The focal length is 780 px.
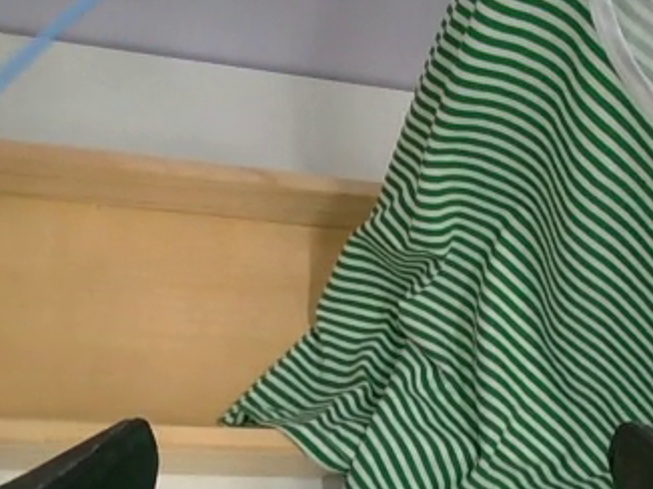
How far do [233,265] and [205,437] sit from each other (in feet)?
0.573

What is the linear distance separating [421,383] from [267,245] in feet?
0.610

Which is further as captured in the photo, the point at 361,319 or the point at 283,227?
the point at 283,227

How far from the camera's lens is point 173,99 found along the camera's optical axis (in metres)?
0.737

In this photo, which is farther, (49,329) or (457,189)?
(49,329)

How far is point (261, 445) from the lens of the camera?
0.504 metres

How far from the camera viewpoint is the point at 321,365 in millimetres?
583

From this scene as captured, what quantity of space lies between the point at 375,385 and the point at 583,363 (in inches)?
5.92

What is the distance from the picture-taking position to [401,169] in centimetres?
55.4

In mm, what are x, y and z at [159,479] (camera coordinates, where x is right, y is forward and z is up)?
(-115, 534, -162)

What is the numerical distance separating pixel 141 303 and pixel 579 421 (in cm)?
33.7

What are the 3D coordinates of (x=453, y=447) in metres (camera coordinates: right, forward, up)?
(0.088, 0.528, -0.141)

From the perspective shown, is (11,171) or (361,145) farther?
(361,145)

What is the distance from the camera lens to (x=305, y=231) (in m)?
0.672

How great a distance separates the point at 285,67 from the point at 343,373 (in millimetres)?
342

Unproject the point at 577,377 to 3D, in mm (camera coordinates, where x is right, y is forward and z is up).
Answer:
(172, 517, -91)

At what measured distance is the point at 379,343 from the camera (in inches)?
22.80

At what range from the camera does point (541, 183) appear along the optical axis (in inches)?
19.36

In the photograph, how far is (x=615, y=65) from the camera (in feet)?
1.349

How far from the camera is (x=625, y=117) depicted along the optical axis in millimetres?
418

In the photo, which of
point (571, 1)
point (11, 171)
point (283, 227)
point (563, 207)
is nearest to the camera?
point (571, 1)

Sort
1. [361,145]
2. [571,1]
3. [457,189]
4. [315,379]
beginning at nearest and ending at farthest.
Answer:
[571,1]
[457,189]
[315,379]
[361,145]

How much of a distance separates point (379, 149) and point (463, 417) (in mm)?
302
